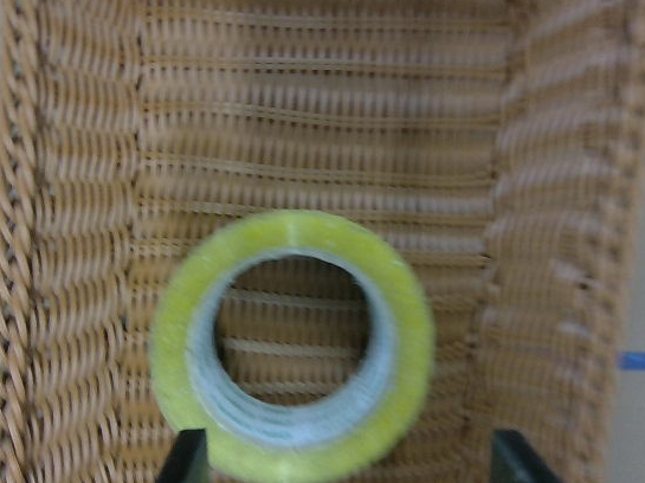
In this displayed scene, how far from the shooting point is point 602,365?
0.218 meters

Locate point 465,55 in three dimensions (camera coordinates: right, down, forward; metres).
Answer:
(0.073, -0.095, 0.283)

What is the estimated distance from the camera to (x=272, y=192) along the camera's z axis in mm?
277

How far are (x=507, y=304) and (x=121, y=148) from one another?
0.203m

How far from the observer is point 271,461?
23.0 centimetres

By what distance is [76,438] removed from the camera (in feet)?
0.781

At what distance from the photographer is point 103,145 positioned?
0.819ft

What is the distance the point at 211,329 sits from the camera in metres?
0.264

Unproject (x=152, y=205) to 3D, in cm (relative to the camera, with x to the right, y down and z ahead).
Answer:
(-8.5, -1.8, 27.1)

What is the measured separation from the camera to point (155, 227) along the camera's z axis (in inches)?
10.71

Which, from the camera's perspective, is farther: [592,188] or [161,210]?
[161,210]

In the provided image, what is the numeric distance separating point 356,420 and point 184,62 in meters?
0.188

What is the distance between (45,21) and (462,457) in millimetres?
287

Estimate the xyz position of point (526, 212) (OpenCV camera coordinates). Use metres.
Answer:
(0.096, -0.014, 0.263)

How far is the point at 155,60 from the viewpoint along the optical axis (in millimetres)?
267

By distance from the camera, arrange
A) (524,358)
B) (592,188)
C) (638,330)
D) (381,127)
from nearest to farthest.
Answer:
1. (592,188)
2. (524,358)
3. (381,127)
4. (638,330)

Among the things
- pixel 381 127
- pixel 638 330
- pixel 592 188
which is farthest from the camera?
pixel 638 330

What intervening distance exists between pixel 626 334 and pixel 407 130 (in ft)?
0.573

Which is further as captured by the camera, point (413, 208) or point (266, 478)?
point (413, 208)

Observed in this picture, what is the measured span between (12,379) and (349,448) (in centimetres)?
13.9

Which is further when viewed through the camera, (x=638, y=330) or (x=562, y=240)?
(x=638, y=330)

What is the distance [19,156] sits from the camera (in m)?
0.205

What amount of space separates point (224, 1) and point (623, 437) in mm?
327
